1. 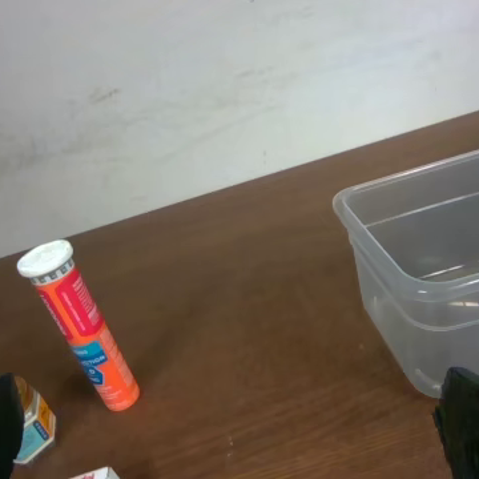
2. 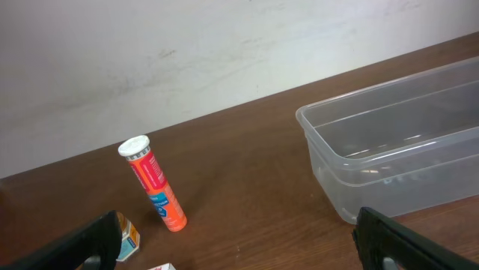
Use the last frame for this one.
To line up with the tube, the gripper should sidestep left.
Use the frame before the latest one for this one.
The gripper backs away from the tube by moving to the right.
